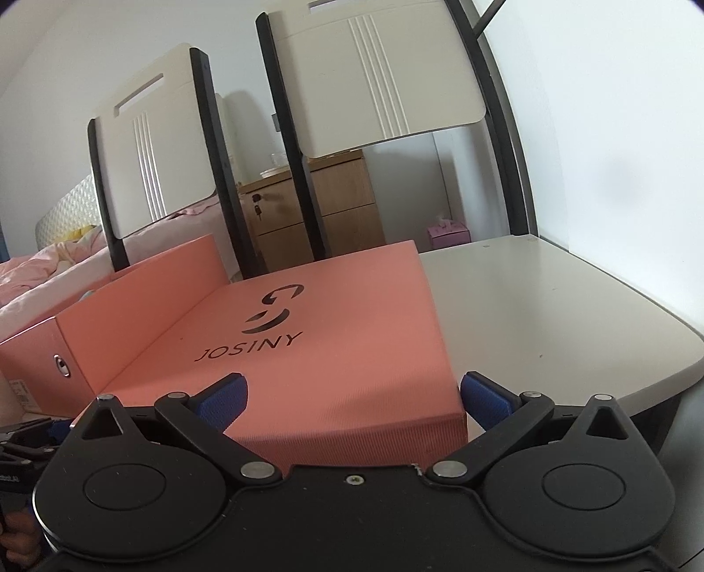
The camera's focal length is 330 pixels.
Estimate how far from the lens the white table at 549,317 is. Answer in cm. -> Somewhere near 23.1cm.
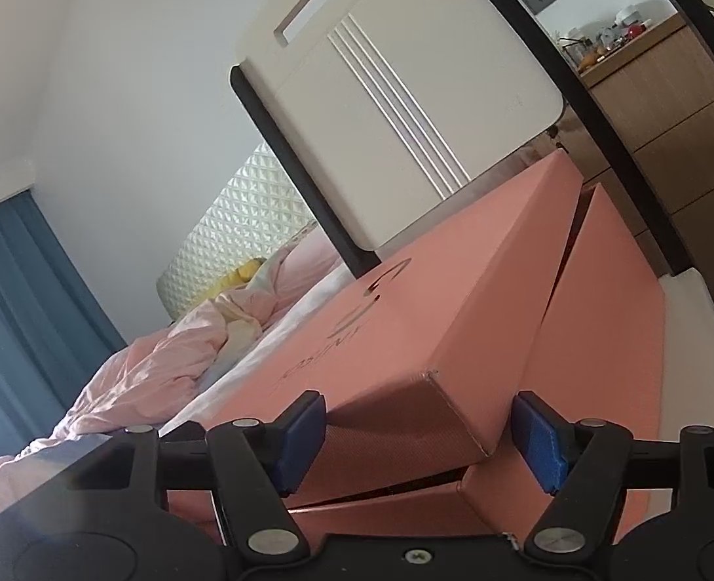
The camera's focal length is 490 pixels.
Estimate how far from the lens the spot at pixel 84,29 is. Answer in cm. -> Somewhere near 191.6cm.
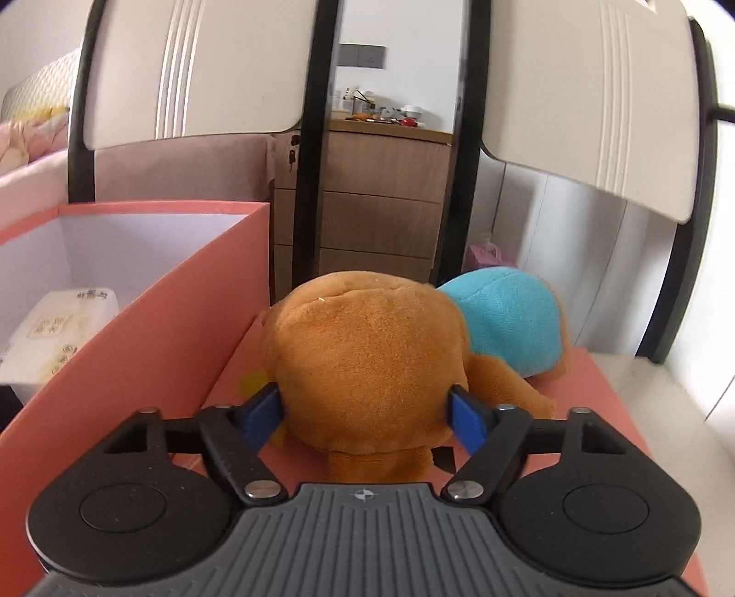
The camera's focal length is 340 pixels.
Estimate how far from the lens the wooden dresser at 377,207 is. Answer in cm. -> Somewhere near 76.1cm.
